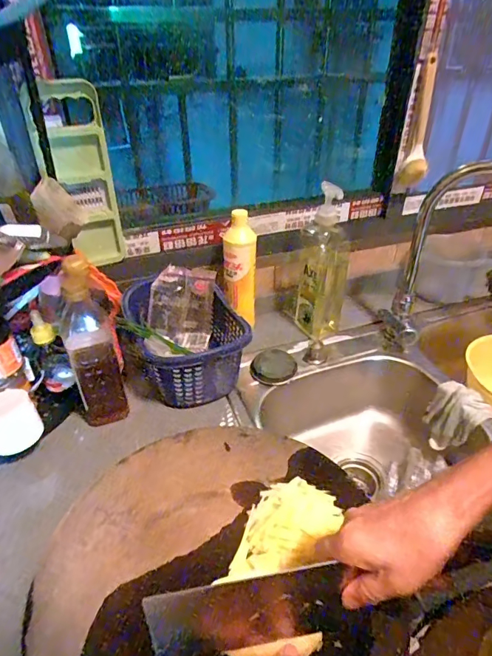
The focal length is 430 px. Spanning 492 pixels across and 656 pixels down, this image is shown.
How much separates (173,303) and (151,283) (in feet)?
0.175

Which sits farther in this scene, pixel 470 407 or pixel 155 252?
pixel 155 252

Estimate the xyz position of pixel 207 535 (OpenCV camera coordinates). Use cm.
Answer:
(-4.3, 23.4, 47.8)

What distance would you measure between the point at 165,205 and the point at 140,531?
53.2 centimetres

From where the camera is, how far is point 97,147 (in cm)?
64.3

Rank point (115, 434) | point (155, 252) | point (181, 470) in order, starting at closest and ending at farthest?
point (181, 470) → point (115, 434) → point (155, 252)

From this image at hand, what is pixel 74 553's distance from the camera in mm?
460

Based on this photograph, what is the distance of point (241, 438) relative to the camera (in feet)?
1.946

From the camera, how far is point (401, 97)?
77.0 cm

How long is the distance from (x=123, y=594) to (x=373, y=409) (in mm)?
557

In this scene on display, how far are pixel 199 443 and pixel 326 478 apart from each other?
0.575 ft

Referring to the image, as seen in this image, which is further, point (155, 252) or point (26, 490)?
point (155, 252)

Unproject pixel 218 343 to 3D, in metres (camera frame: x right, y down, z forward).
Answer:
(-0.053, 0.029, 0.812)

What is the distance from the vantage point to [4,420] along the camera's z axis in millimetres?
582

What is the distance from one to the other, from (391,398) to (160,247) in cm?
52.2

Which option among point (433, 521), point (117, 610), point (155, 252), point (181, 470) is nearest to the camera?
point (433, 521)

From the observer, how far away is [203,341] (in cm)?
80.8

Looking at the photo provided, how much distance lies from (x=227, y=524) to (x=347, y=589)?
174mm

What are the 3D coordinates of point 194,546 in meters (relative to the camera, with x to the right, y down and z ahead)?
(-0.057, 0.240, 0.469)

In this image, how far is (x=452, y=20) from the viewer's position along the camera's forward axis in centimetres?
76.6

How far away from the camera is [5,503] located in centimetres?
57.6

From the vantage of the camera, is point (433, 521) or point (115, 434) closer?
point (433, 521)

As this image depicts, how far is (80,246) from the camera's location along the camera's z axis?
2.311 ft
